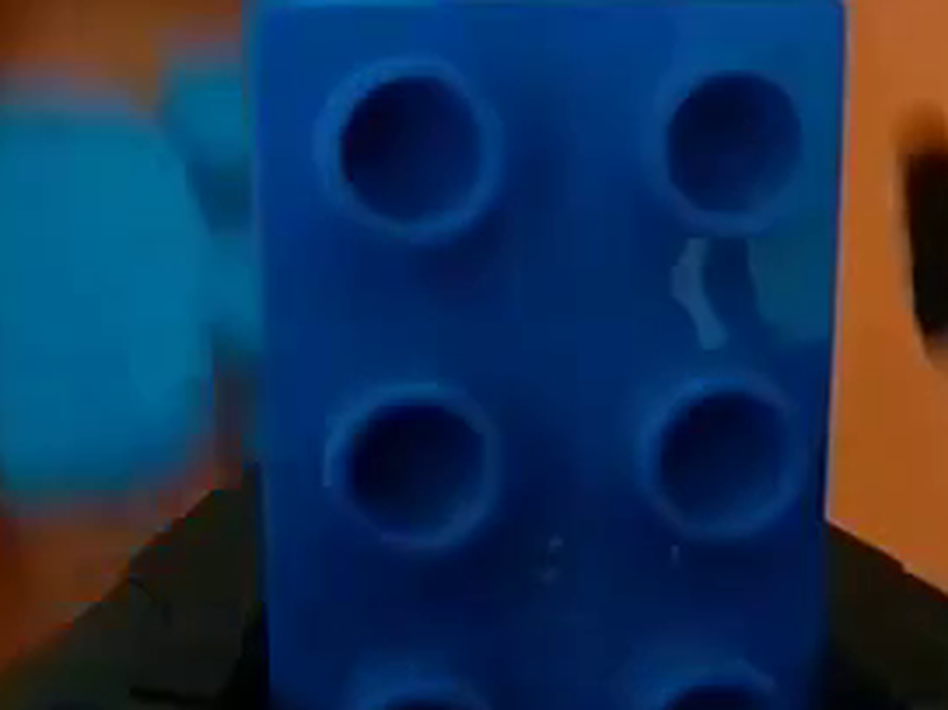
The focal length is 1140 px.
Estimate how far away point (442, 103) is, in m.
0.057
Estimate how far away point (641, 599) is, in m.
0.062
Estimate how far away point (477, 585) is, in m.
0.061
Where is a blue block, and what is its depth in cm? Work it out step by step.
Pixel: (536, 159)
Endpoints: (264, 452), (823, 452)
Size in pixels = 823 - 264 = 559 px
Actual size ≈ 3.0 cm
Distance from the camera = focal length × actual size / size in pixels = 1140 × 3.0 / 559 = 6.1 cm
